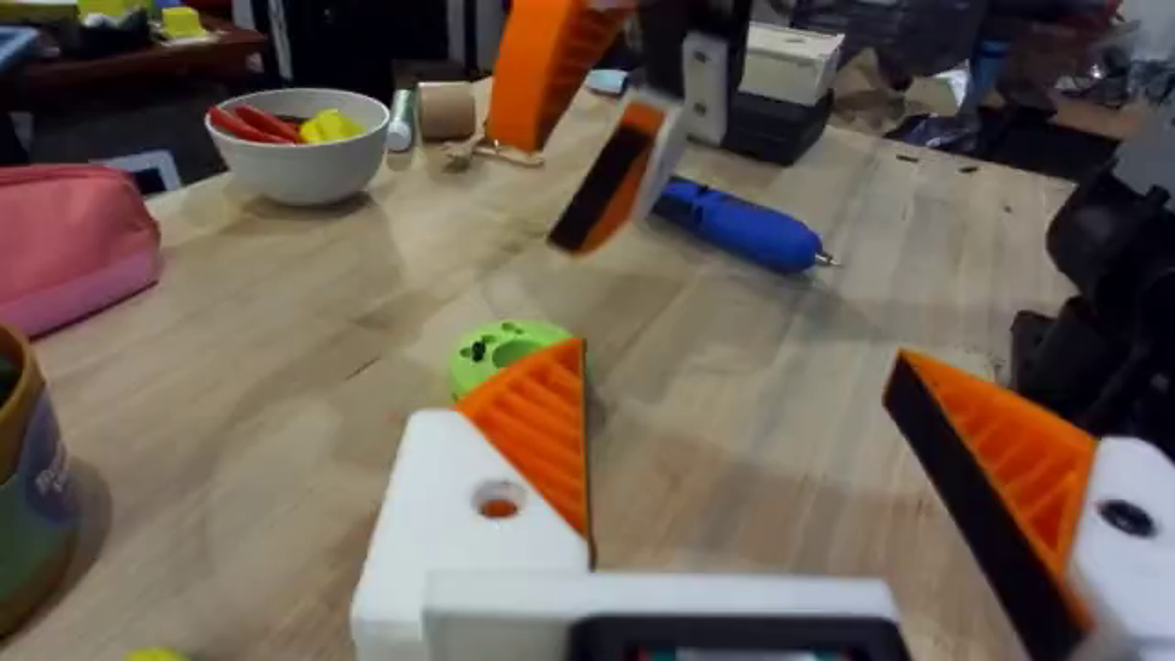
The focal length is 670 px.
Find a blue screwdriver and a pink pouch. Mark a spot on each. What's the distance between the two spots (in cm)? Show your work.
Blue screwdriver: at (740, 226), depth ~ 57.1 cm
Pink pouch: at (79, 228), depth ~ 44.4 cm
Difference in the image plane ~ 47.0 cm
Depth difference = 57.1 - 44.4 = 12.7 cm
Straight-line distance = sqrt(difference in the image plane**2 + depth difference**2) = sqrt(47.0**2 + 12.7**2) = 48.7 cm
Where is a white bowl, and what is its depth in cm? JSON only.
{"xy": [300, 173], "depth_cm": 55.4}
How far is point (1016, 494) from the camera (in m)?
0.156
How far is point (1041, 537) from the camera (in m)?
0.143
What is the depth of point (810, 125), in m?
0.779
